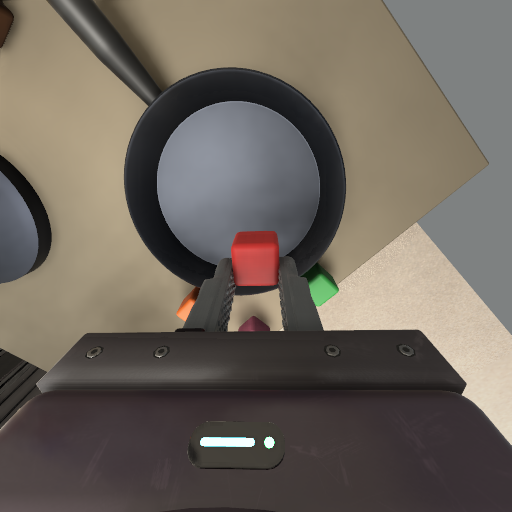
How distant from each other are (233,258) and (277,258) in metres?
0.027

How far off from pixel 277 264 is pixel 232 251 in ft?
0.095

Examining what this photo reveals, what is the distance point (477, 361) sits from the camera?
4.465ft

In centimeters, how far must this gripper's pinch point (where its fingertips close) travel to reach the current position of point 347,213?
12.0

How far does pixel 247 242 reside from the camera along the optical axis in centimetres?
14.2

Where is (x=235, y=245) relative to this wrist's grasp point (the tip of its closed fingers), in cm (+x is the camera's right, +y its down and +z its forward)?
(-1.3, -1.6, -2.3)

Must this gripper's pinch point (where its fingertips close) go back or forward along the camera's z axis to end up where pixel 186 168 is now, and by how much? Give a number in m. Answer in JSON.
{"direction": "forward", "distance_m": 0.045}

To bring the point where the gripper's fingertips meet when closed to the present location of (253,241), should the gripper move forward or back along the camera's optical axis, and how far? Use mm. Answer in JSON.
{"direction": "back", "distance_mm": 21}

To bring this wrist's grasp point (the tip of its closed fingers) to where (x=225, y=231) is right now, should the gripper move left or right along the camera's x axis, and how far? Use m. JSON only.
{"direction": "left", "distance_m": 0.031}

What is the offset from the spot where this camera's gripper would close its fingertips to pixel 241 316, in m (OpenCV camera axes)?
(-0.018, 0.064, 0.118)

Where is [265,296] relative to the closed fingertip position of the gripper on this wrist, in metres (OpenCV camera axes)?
(0.010, 0.037, 0.105)

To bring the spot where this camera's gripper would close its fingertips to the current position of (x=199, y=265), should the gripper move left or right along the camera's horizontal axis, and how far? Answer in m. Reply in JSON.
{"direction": "left", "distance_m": 0.059}

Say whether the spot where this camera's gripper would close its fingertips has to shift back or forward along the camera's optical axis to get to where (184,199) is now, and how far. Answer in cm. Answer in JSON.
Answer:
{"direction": "forward", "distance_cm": 5.7}

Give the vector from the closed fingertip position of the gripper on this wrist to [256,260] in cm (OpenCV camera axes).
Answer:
(0.0, -0.7, -2.2)

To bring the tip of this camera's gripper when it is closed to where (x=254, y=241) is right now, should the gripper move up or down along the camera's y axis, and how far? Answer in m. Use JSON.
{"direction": "up", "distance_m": 0.019}

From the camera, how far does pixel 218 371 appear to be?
62 millimetres

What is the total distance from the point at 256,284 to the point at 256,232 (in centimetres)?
3.6

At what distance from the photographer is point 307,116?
17.1 cm

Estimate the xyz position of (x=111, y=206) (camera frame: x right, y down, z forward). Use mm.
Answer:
(-144, -49, 230)

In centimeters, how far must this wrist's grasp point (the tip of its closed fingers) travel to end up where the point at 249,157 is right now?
10.4
